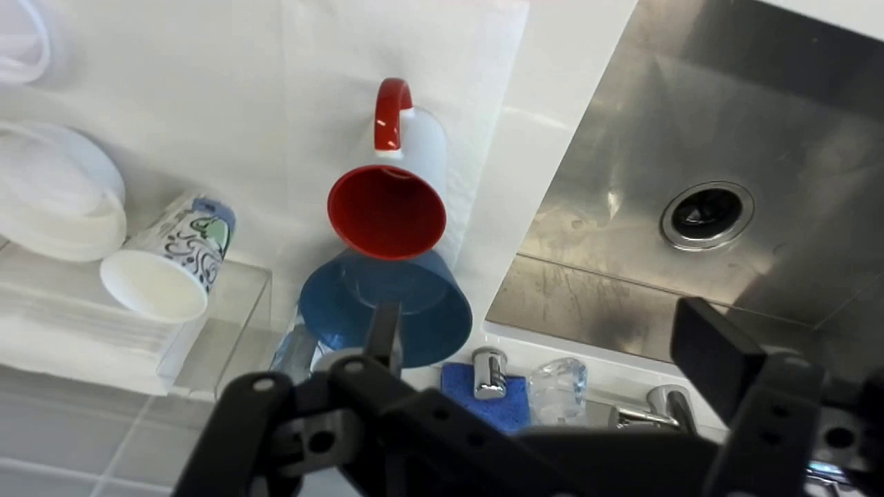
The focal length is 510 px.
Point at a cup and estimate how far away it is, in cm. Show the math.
Position in the image: (161, 271)
Opposite edges: (150, 226), (208, 296)
Size in pixels = √((208 - 150)² + (296 - 226)²) = 91 px
Real size ≈ 8.0 cm
Depth = focal length × real size / size in pixels = 510 × 8.0 / 91 = 44.8 cm
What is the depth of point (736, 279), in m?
0.775
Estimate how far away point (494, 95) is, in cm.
42.3
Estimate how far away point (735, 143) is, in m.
0.615
